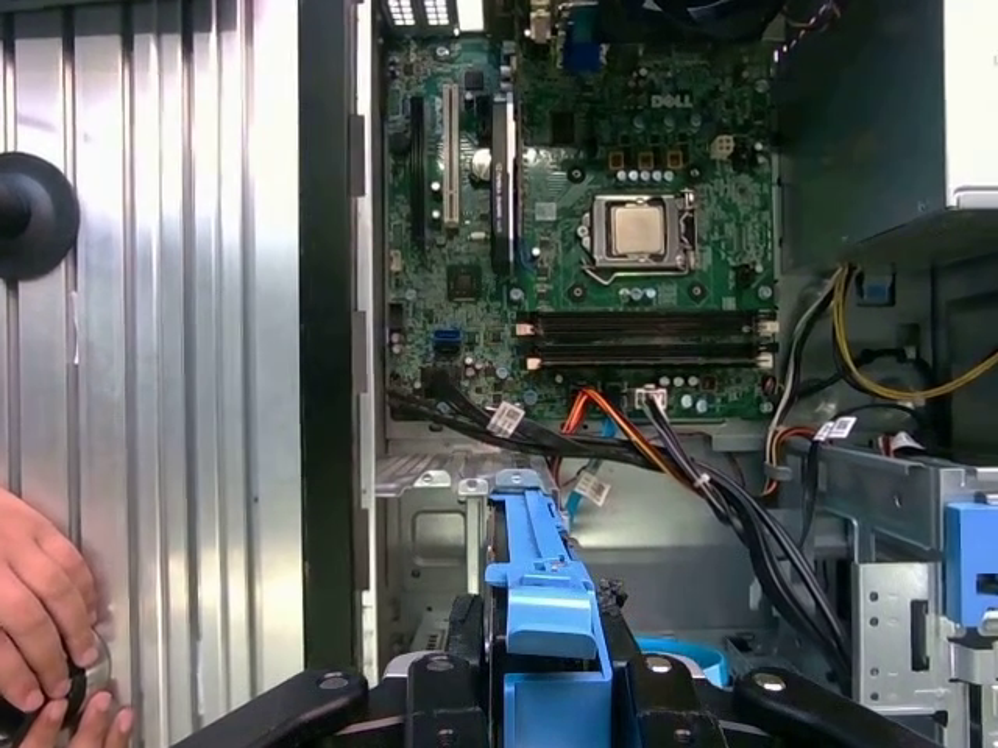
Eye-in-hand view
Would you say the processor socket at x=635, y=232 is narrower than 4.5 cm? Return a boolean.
false

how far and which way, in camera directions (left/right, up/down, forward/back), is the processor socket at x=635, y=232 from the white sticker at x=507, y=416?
right by 8.0 cm, up by 11.0 cm, forward by 6.8 cm

